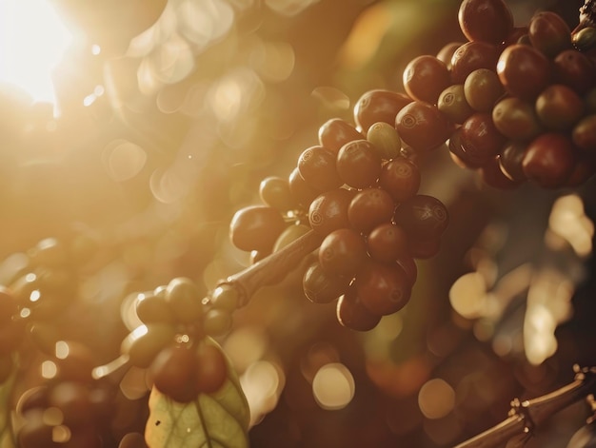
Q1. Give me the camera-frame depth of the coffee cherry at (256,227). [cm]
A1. That's 27.1cm.

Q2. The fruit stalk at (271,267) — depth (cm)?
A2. 24.4cm.

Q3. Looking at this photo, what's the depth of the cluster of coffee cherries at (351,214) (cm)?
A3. Depth: 25.0cm.

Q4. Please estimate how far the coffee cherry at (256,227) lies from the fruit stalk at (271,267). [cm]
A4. About 2.9cm apart.

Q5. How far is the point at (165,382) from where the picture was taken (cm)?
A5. The point at (165,382) sits about 24.6cm away.

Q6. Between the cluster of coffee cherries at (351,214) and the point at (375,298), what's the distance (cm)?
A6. It's about 2.2cm.

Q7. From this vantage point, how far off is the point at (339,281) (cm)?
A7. Looks like 25.7cm.

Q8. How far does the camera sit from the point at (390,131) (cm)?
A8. About 25.2cm from the camera.

